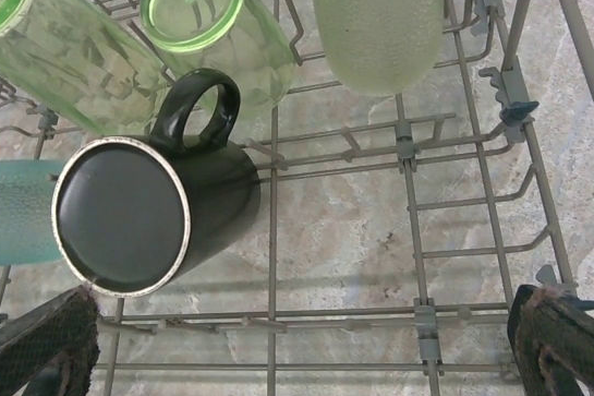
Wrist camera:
Input: What is the projected distance from the fingertips to the black mug at 142,213 along the approach direction?
A) 100 mm
B) 169 mm
Output: A
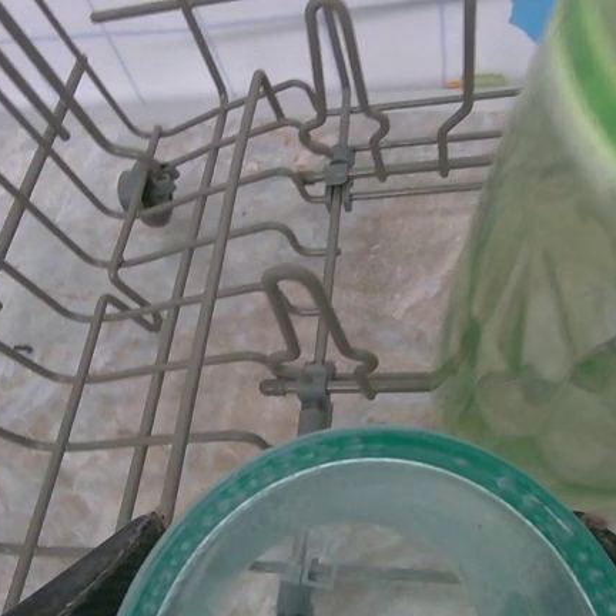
Input: What is the projected distance from the fingertips to the dish rack at 318,335 along the approach direction?
A) 126 mm
B) 385 mm
C) 220 mm
Output: A
